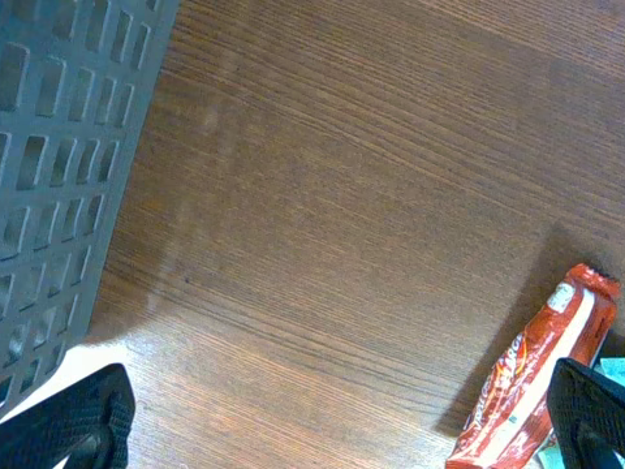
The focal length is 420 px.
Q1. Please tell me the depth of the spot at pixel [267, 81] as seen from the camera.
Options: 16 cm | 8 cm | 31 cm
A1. 31 cm

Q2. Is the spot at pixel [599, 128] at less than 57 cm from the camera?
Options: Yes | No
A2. Yes

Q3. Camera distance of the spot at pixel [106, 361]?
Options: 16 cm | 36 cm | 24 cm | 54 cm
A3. 36 cm

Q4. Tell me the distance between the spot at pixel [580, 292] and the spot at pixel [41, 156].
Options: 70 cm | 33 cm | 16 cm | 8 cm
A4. 33 cm

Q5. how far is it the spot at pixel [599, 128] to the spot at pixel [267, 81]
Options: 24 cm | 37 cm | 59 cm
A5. 24 cm

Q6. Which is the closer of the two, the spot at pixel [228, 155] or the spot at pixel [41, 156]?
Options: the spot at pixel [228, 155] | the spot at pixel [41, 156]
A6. the spot at pixel [41, 156]

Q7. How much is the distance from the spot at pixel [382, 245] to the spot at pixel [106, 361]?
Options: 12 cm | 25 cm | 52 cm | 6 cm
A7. 25 cm

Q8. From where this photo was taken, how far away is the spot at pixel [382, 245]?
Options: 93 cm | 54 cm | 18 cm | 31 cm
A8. 31 cm

